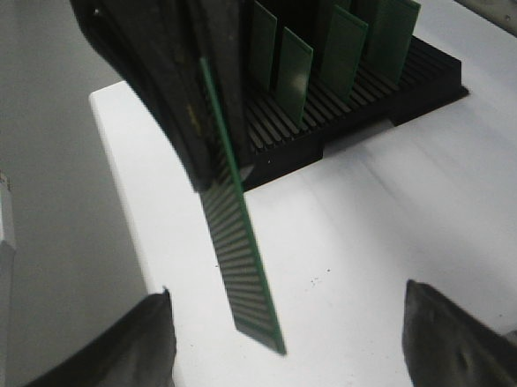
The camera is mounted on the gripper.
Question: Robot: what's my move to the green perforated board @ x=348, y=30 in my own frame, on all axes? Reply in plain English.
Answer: To bring the fingertips to the green perforated board @ x=348, y=30, the gripper must move 0.060 m right, 0.078 m up and 0.351 m forward.

